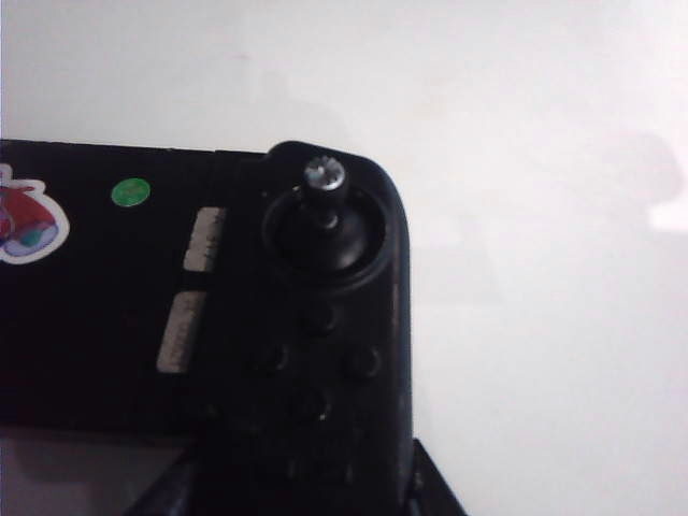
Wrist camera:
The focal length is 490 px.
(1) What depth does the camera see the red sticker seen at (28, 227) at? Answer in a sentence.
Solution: In camera coordinates, the red sticker seen at (28, 227) has a depth of 12.5 centimeters.
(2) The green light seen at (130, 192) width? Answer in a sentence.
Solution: Measured across, the green light seen at (130, 192) comes to 1.1 centimeters.
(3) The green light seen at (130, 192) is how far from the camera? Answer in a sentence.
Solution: The estimated depth of the green light seen at (130, 192) from the camera is 13.0 centimeters.
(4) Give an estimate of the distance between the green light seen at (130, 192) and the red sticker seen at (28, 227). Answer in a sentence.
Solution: The distance separating the green light seen at (130, 192) and the red sticker seen at (28, 227) is roughly 2.6 centimeters.
